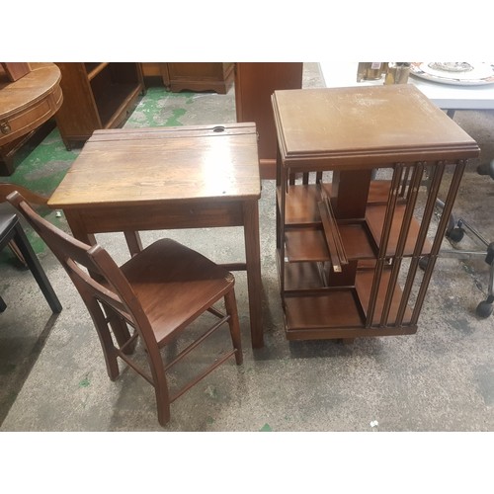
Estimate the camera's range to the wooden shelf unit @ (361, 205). 1.55 m.
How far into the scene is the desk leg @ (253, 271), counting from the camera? 1.56 m.
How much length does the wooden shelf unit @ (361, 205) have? 0.71 m.
